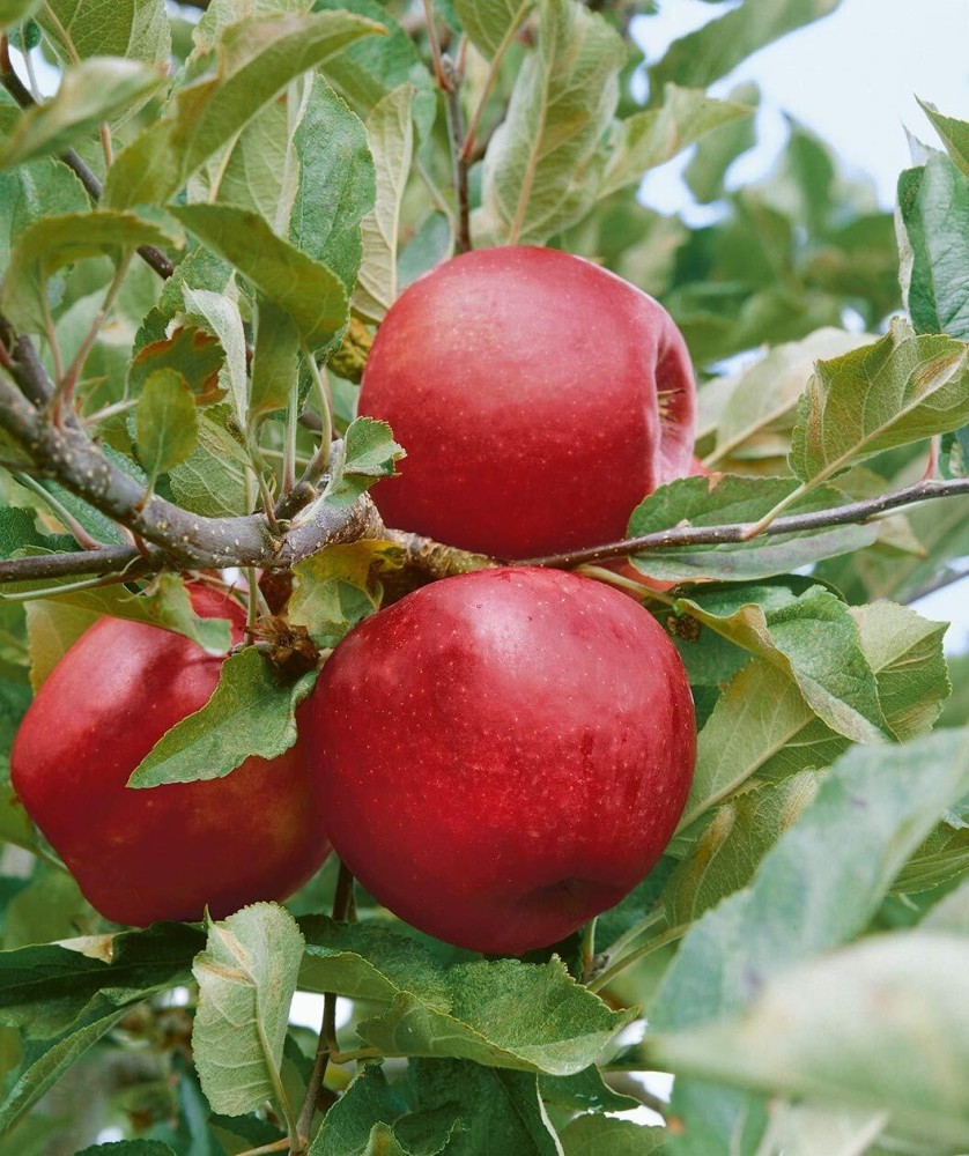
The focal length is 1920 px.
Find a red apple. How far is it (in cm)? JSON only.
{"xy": [504, 755], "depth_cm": 37.1}
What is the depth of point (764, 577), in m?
0.416
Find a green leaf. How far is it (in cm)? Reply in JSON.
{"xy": [459, 1001], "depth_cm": 38.3}
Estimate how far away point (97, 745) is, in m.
0.407
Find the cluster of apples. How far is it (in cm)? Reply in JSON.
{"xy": [439, 681], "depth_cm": 37.7}
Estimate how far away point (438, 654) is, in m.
0.379
